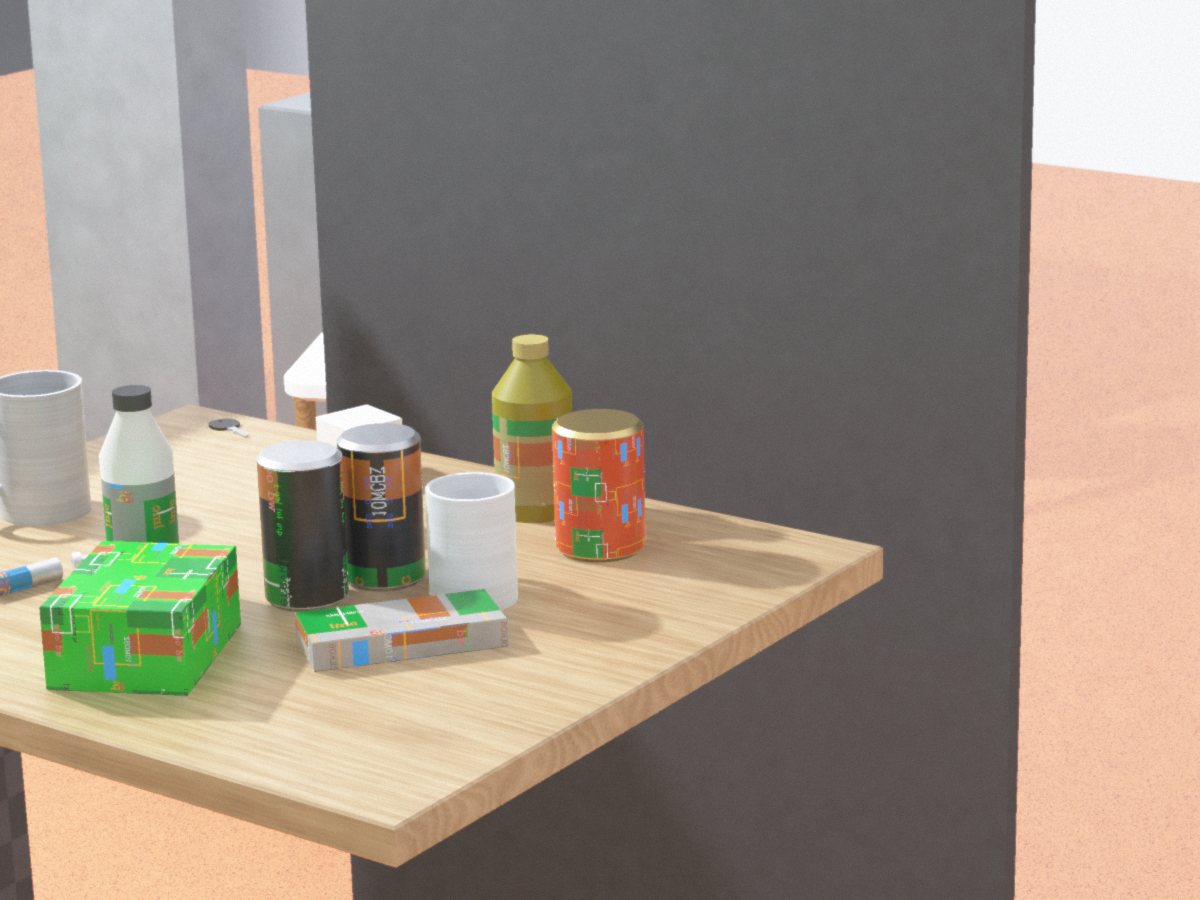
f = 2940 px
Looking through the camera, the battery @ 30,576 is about 2.34 m away.
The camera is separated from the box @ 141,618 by 2.12 m.
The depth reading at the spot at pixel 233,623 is 2.24 m.
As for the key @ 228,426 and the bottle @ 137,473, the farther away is the key.
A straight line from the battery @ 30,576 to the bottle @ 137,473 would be 0.14 m long.
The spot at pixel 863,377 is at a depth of 2.62 m.
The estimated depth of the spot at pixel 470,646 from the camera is 2.20 m.
